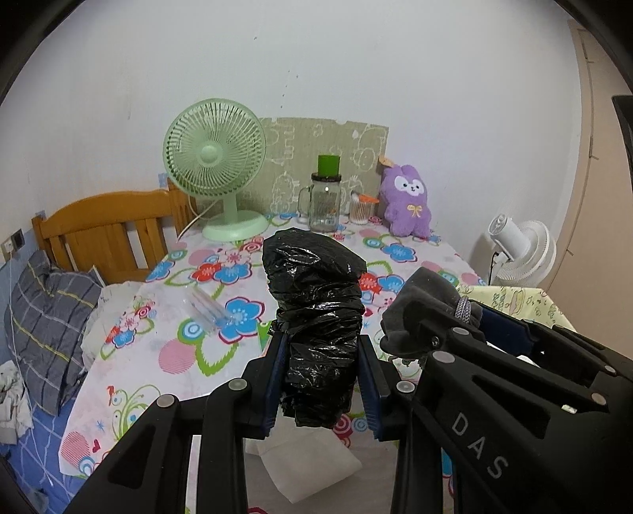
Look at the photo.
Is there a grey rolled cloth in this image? yes
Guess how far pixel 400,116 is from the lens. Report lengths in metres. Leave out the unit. 0.560
